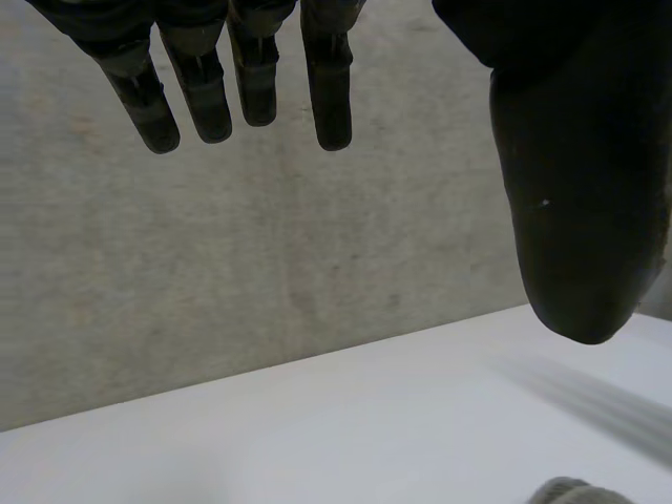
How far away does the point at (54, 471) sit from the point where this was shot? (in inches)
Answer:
18.5 inches.
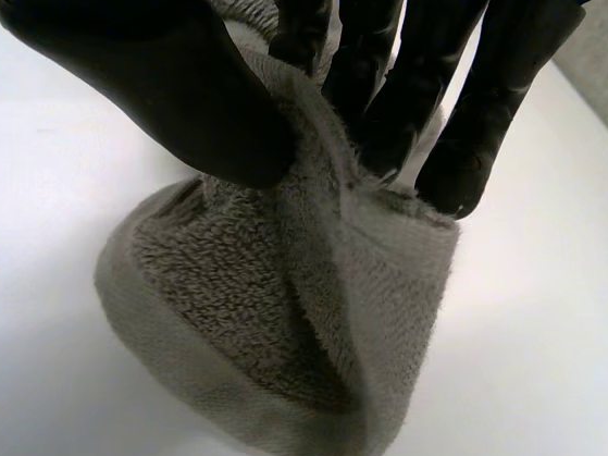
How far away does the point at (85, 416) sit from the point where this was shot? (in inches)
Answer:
7.2 inches.
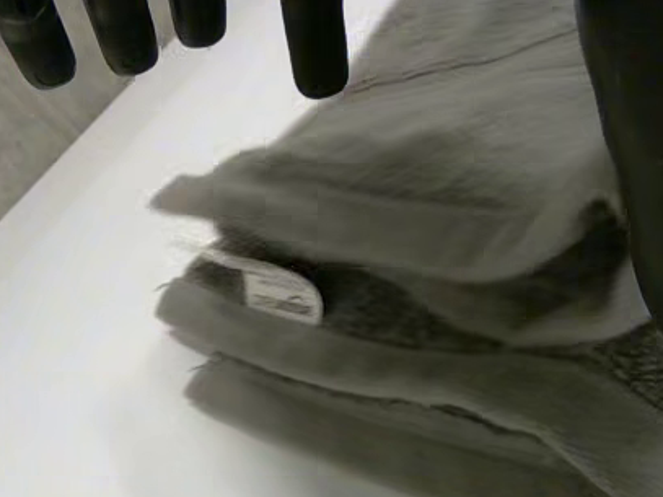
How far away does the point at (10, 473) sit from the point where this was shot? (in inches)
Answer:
11.3 inches.
